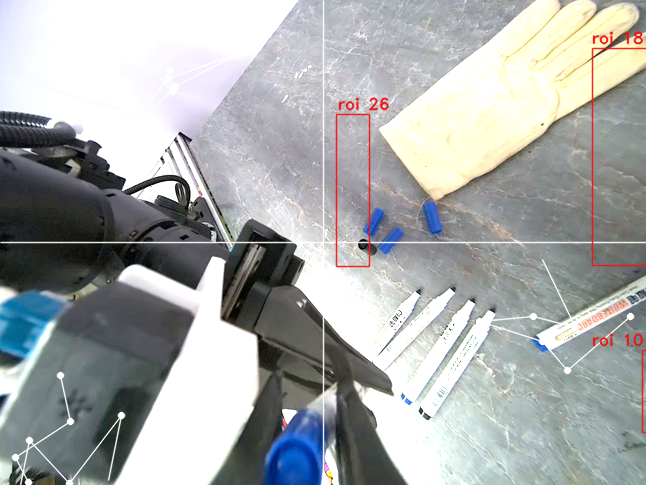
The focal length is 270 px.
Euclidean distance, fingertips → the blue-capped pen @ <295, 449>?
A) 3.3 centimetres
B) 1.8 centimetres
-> A) 3.3 centimetres
